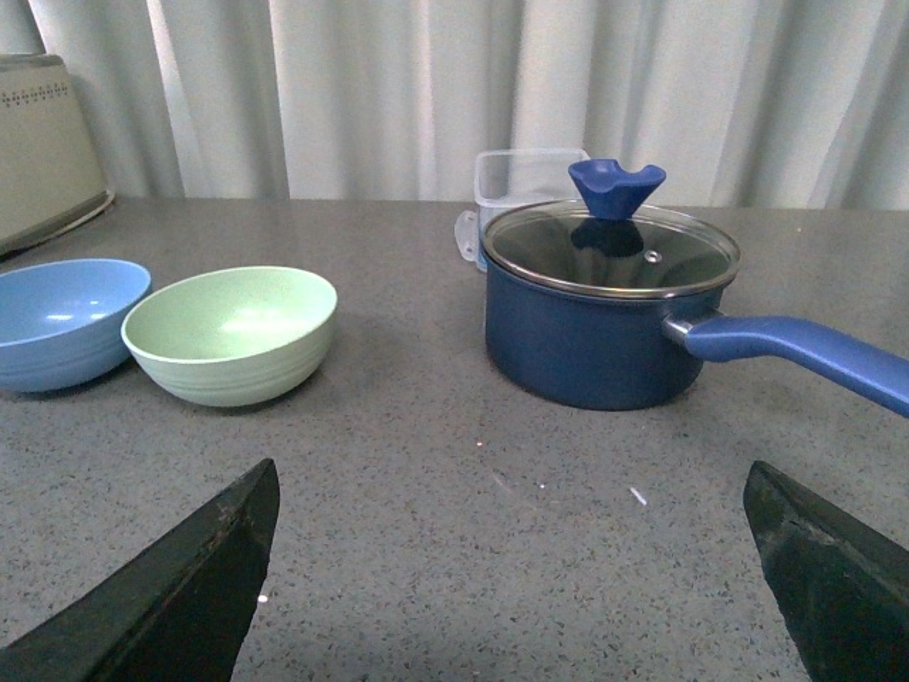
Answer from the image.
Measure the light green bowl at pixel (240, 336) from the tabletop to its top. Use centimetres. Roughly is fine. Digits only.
6
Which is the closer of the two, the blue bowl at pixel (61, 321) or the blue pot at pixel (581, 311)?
blue pot
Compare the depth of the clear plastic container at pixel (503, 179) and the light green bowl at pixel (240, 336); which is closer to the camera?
light green bowl
